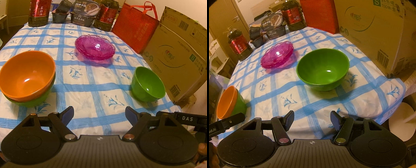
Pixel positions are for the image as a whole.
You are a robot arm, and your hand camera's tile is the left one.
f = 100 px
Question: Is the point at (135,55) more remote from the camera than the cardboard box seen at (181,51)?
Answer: yes

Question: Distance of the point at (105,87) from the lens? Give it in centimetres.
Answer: 34.7 centimetres

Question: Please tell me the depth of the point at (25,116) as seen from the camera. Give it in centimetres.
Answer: 19.0 centimetres

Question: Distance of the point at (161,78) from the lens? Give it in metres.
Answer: 0.507 metres

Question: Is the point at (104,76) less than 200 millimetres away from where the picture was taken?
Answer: no

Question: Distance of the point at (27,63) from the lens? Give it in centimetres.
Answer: 22.0 centimetres

